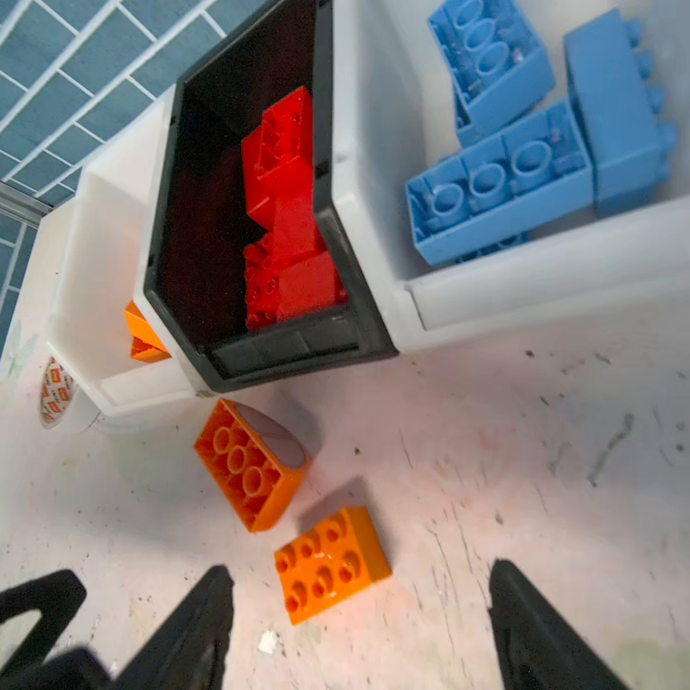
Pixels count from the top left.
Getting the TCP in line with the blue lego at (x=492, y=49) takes six centimetres right and twelve centimetres up.
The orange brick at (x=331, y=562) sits nine centimetres from the gripper's fingertips.
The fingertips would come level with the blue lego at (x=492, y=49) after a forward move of thirteen centimetres.
